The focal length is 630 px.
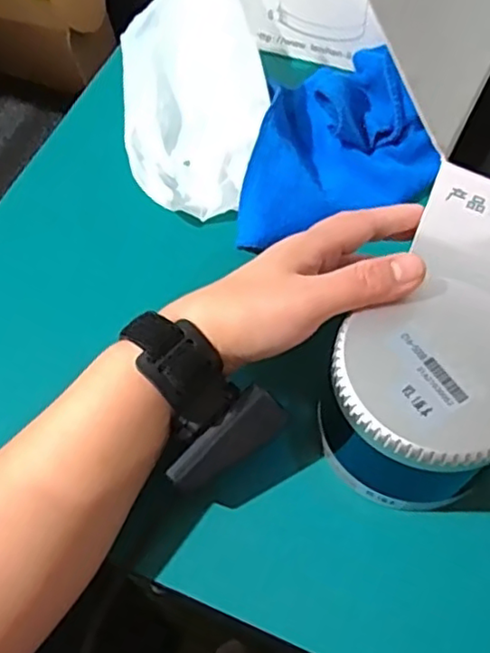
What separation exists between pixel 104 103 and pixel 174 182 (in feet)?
0.360

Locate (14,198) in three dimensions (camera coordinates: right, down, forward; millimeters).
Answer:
(-170, -93, 469)

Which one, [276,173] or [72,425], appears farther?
[276,173]

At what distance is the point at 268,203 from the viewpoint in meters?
0.431

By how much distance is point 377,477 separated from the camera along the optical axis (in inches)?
13.38

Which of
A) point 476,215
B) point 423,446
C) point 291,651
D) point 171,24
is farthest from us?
point 291,651

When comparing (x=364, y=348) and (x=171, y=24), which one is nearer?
(x=364, y=348)

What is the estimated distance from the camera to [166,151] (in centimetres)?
45.6

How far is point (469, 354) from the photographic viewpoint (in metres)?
0.302

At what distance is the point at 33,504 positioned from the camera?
0.282m

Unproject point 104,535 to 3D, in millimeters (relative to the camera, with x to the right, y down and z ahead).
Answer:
(-71, 106, 307)

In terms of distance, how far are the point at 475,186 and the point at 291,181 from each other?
15.3 cm

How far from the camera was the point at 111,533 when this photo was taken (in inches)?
12.31

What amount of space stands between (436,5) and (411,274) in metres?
0.128

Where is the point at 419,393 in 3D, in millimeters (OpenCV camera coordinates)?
(81, 32, 291)

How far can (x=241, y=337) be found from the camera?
0.313 meters

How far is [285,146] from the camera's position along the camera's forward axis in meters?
0.446

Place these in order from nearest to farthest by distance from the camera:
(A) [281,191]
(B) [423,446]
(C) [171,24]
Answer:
(B) [423,446] → (A) [281,191] → (C) [171,24]

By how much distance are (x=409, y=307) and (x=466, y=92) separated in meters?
0.108

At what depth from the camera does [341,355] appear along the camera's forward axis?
30.4cm

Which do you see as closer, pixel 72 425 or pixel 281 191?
pixel 72 425

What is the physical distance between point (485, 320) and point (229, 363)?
12.8 centimetres

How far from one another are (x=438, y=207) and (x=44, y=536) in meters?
0.253
